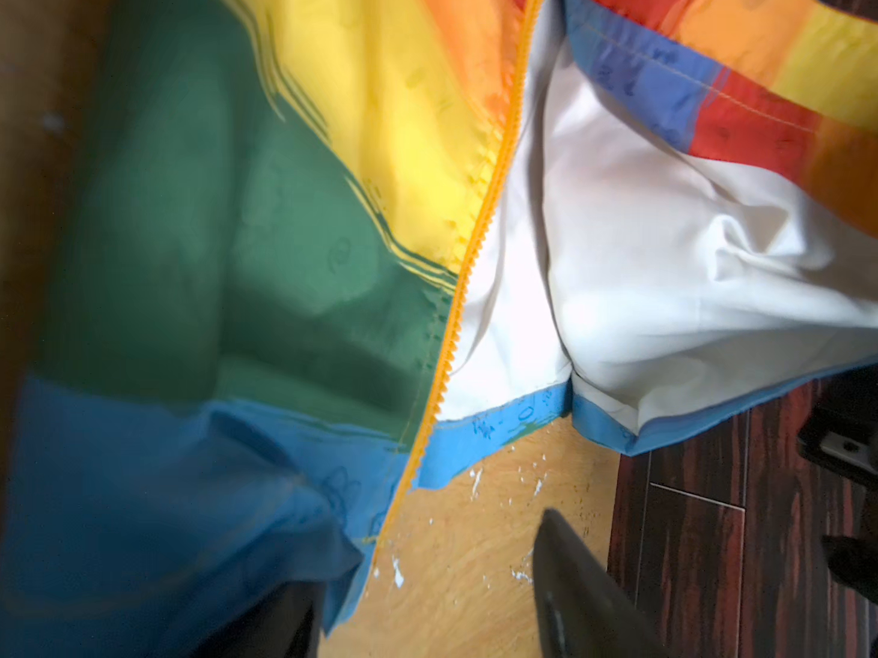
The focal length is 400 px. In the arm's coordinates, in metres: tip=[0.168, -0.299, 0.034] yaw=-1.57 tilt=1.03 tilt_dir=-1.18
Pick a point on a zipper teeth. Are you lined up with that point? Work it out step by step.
Zipper teeth: at (491, 203)
Going straight down, the gripper lands at: (360, 509)
Error right in the picture ≈ 0.065 m
Error up in the picture ≈ 0.077 m
Picture right, in the arm's axes = (cos(yaw), sin(yaw)) = (cos(-1.57), sin(-1.57)) = (0.001, -1.000)
Picture up, in the arm's axes = (-sin(yaw), cos(yaw)) = (1.000, 0.001)
Move = error right * picture right + error up * picture up = 0.065 * (0.001, -1.000) + 0.077 * (1.000, 0.001) = (0.077, -0.065) m
New position = tip + move = (0.168, -0.299) + (0.077, -0.065) = (0.245, -0.364) m
Distance to move = sqrt(0.077^2 + (-0.065)^2) = 0.101 m
Lined up (within 0.02 m)? 0.101 >= 0.02, so no
